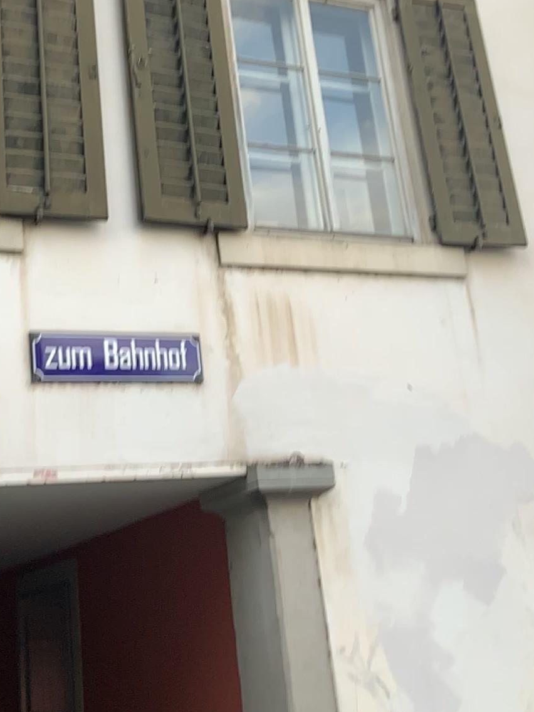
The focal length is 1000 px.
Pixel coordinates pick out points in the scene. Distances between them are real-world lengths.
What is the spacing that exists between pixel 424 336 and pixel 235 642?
169 cm

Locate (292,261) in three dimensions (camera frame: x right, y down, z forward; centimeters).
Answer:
(12, -44, 472)

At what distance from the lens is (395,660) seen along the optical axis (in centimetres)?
437

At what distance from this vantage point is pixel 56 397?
3998 millimetres

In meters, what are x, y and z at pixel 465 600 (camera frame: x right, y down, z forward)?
(0.89, 1.09, 4.62)

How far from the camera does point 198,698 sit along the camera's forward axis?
15.8 feet

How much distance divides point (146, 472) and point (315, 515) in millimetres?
763

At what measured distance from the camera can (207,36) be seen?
4.81 m

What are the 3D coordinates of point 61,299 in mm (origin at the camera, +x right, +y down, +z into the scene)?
(-849, -234, 4114)

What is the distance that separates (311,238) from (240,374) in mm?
844

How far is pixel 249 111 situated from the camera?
4.94 m

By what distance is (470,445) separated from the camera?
4.88 meters

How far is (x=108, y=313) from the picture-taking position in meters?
4.20

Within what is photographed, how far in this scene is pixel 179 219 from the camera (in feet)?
14.6

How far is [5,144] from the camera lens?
13.6 ft
